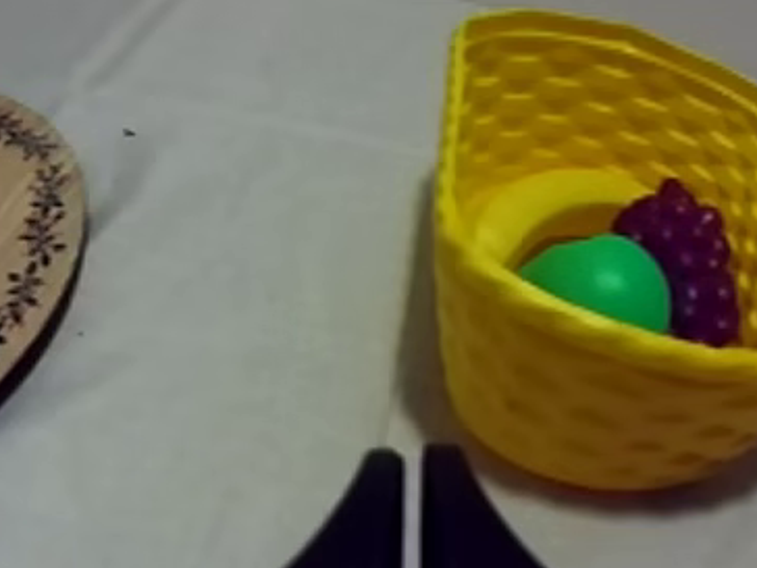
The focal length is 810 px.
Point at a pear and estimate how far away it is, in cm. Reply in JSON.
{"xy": [595, 281], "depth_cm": 32.5}
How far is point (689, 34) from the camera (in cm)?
61.1
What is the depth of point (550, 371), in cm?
25.5
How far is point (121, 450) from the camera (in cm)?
29.0
